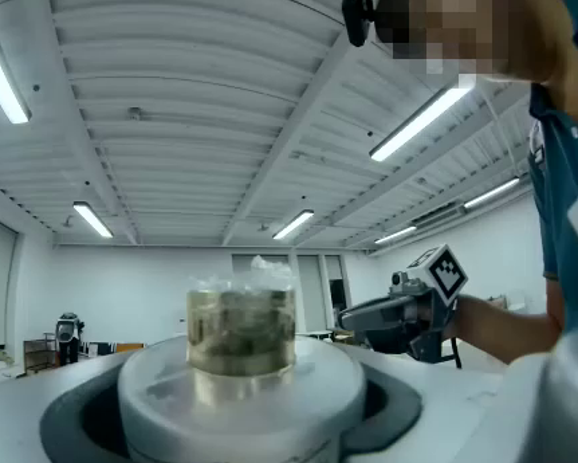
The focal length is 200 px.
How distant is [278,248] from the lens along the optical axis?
5.452 meters

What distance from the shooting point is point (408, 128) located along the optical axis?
173.6cm

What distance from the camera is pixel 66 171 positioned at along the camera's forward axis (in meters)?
1.470

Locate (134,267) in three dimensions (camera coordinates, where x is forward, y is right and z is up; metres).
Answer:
(3.435, -3.227, -0.724)

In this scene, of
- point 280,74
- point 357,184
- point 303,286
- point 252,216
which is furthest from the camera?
point 303,286

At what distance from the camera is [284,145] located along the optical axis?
193.7cm

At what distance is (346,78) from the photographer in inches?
60.56

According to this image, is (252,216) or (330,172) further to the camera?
(252,216)

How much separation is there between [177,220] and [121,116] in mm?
2298

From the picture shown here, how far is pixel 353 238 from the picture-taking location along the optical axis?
19.572 ft

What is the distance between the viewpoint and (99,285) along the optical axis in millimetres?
2908

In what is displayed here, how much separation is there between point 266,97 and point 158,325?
423.7cm

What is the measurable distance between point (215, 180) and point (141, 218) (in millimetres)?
1688

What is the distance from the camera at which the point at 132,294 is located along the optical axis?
10.531 ft

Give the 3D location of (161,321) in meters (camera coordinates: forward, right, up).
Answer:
(3.317, -2.538, -1.829)

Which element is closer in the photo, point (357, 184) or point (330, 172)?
point (330, 172)

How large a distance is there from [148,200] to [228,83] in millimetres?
2109
